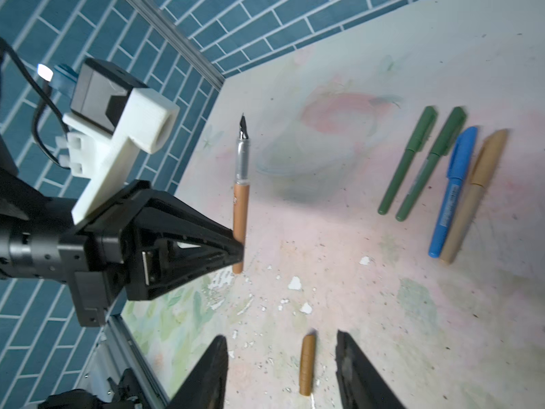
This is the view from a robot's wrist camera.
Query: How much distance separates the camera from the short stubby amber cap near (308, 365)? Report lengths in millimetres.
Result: 256 millimetres
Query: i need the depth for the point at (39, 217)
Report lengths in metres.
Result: 0.141 metres
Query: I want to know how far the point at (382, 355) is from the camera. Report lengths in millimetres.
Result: 225 millimetres
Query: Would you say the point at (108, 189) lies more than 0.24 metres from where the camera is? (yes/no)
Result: No
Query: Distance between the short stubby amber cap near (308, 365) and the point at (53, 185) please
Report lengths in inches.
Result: 25.1 inches
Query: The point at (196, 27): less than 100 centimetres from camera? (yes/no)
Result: Yes
